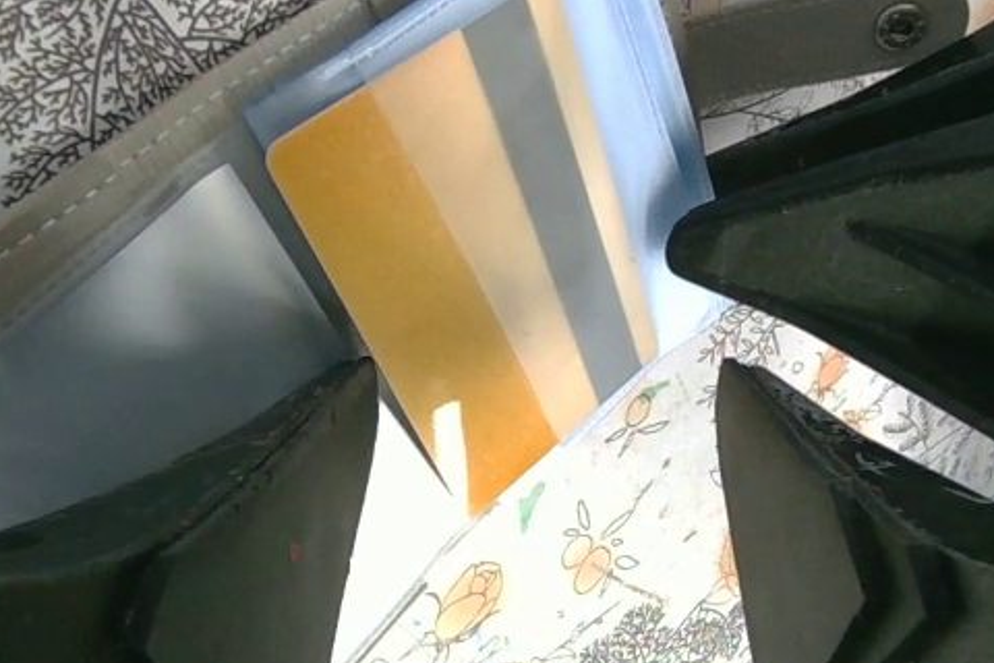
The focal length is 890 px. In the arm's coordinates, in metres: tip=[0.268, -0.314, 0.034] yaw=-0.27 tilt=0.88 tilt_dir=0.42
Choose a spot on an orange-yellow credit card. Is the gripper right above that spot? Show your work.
Orange-yellow credit card: pixel (444, 175)
Spot straight below the gripper: (497, 358)
Offset right in the picture ≈ -0.011 m
Offset up in the picture ≈ 0.035 m
Picture right, in the arm's axes = (cos(yaw), sin(yaw)) = (cos(-0.27), sin(-0.27)) = (0.964, -0.267)
Picture up, in the arm's axes = (-sin(yaw), cos(yaw)) = (0.267, 0.964)
Move = offset right · picture right + offset up · picture up = -0.011 · (0.964, -0.267) + 0.035 · (0.267, 0.964) = (-0.001, 0.037) m
Target = tip + move = (0.268, -0.314) + (-0.001, 0.037) = (0.267, -0.277) m
Distance to move = √((-0.001)² + 0.037²) = 0.037 m
Lined up (within 0.02 m)? 0.037 ≥ 0.02, so no
